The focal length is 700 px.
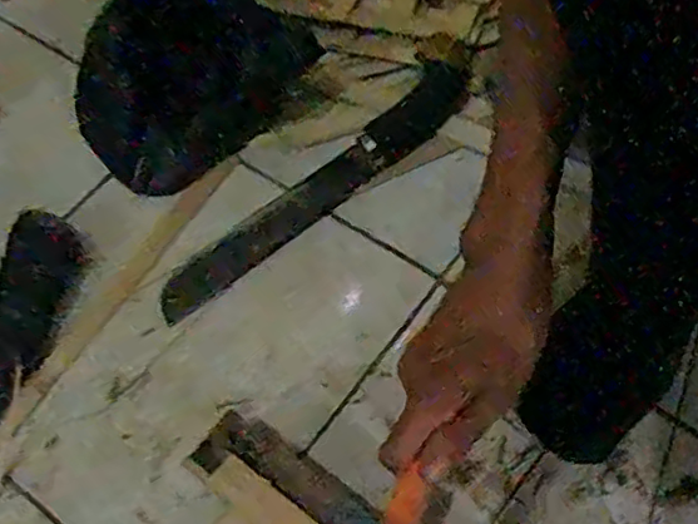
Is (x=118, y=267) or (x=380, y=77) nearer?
(x=118, y=267)

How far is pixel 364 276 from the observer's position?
554 millimetres

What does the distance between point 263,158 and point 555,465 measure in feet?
1.17

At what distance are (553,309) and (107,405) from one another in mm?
330

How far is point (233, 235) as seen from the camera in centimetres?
59.1

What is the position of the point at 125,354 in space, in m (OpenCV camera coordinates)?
(-0.162, 0.071, 0.557)

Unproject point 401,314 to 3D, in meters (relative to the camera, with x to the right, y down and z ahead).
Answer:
(0.042, 0.040, 0.533)

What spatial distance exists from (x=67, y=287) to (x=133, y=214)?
77 millimetres

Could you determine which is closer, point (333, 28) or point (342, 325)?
point (342, 325)

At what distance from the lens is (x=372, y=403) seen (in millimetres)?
504

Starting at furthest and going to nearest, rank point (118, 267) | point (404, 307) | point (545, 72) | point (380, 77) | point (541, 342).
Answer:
point (380, 77)
point (118, 267)
point (404, 307)
point (541, 342)
point (545, 72)

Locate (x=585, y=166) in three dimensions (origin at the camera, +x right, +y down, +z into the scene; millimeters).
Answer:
(155, -62, 445)

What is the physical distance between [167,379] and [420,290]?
19.8 centimetres

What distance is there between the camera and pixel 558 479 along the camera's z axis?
0.45 m

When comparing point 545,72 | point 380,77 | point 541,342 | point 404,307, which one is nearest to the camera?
point 545,72

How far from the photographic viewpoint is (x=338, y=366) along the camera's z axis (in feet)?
1.72

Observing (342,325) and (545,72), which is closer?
(545,72)

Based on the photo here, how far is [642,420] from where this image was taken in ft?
1.48

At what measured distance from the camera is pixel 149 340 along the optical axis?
560mm

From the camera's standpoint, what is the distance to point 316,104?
64.6 cm

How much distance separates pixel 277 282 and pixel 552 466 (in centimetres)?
25.3

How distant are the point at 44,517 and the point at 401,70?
0.45 meters

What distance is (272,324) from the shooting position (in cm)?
54.8
